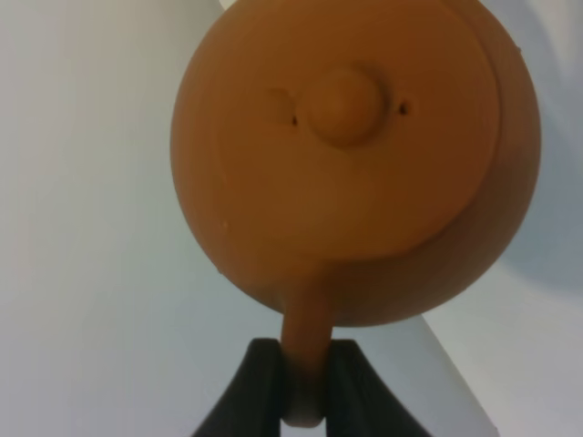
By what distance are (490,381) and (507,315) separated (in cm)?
5.4

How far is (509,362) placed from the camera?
0.272 metres

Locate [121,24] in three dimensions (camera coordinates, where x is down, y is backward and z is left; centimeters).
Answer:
(-12.4, -36.1, 10.9)

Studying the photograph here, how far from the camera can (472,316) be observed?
0.278 metres

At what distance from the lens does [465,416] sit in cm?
32.2

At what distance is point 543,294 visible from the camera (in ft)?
0.763

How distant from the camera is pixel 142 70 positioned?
0.362 meters

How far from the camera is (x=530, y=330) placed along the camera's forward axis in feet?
0.819

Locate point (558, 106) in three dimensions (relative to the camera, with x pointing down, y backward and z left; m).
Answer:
(-0.037, -0.187, -0.089)

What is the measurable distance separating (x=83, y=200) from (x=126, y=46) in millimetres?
103

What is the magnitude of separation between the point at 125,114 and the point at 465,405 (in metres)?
0.273

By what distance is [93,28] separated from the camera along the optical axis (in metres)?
0.356

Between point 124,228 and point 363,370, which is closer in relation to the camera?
point 363,370

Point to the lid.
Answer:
(338, 136)

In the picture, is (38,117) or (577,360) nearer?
(577,360)

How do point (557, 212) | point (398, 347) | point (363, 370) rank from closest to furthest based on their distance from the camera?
point (363, 370), point (557, 212), point (398, 347)

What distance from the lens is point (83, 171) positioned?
35.8 cm

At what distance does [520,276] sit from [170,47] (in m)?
0.259
